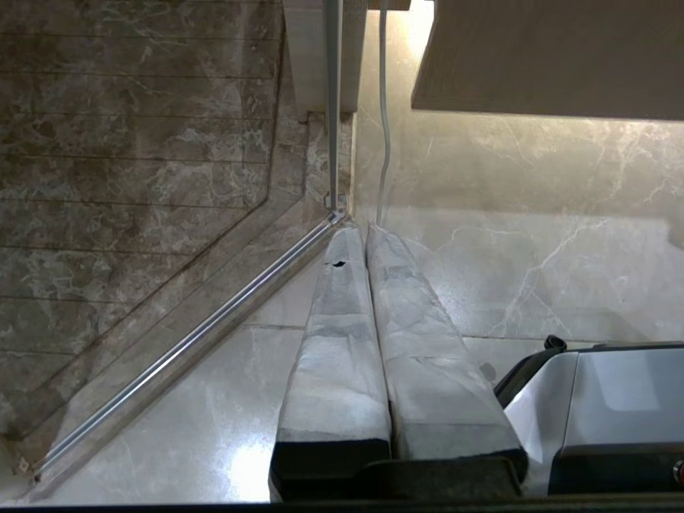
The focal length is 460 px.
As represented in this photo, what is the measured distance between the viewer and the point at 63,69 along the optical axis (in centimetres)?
74.6

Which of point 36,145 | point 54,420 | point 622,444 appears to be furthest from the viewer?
point 36,145

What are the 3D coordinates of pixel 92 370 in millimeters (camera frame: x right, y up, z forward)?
(-346, -158, 622)

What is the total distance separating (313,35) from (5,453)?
0.64 meters

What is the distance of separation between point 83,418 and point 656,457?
0.66 meters

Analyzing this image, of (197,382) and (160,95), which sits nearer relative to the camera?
(197,382)

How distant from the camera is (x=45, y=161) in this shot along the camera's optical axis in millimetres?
697

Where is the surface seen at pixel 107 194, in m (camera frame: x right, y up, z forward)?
(-0.357, 0.094, 0.688)

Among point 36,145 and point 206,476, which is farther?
point 36,145

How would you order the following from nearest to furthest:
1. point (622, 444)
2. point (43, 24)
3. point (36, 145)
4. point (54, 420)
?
point (622, 444)
point (54, 420)
point (36, 145)
point (43, 24)

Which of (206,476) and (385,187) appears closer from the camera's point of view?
(206,476)

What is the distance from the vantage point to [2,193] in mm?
680

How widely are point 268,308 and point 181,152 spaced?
0.922 ft

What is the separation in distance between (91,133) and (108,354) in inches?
13.75

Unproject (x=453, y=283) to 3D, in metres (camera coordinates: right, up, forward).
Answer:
(0.164, -0.040, 0.698)

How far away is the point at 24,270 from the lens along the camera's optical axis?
0.65 m

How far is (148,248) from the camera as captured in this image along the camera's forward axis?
0.67 meters

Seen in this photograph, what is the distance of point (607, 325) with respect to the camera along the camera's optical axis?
69.5 cm

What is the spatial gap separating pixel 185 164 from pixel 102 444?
0.42 meters

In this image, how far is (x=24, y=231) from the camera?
2.183ft

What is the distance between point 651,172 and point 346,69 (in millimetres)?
522

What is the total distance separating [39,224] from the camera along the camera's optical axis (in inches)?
26.34

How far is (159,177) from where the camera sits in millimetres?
700
